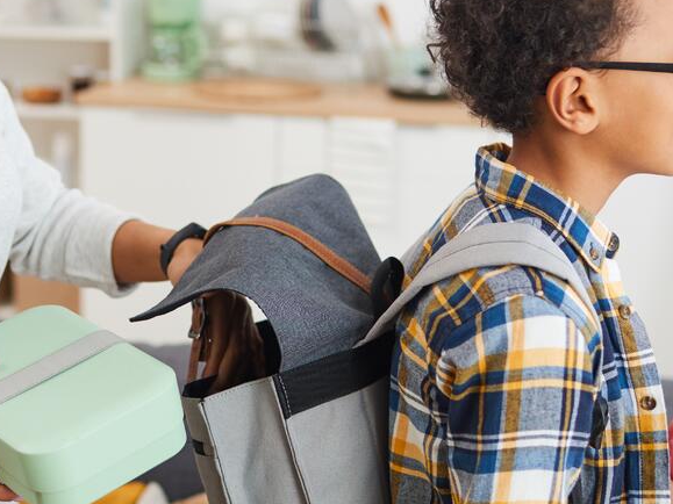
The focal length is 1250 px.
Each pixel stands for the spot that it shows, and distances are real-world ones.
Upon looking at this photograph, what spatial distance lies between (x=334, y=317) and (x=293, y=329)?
7 centimetres

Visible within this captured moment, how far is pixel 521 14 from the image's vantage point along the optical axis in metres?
1.18

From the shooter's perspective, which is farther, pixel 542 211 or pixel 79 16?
pixel 79 16

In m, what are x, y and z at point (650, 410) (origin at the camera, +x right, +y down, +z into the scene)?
(0.28, 0.14, 1.16)

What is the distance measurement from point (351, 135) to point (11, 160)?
7.86 ft

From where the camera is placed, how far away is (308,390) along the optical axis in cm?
107

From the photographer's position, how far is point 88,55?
426 cm

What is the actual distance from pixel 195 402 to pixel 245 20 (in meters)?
3.15

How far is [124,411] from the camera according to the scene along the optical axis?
991 millimetres

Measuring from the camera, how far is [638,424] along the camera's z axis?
3.81 ft

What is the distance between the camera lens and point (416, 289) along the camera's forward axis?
1087mm

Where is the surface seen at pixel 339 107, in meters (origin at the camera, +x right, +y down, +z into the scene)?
(0.01, -0.42, 3.61)

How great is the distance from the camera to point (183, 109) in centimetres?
361

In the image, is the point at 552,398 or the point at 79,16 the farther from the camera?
the point at 79,16

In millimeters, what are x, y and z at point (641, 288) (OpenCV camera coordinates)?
(854, 100, 3673)

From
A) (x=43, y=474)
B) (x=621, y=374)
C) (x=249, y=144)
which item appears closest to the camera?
(x=43, y=474)

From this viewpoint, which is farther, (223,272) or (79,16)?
(79,16)

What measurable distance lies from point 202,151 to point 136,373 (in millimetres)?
2660

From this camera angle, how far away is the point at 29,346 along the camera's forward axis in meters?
1.09

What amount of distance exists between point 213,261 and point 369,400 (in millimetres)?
187

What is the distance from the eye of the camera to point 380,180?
361 centimetres

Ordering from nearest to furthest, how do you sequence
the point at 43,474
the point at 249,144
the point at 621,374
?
the point at 43,474, the point at 621,374, the point at 249,144

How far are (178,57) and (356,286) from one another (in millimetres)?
2837
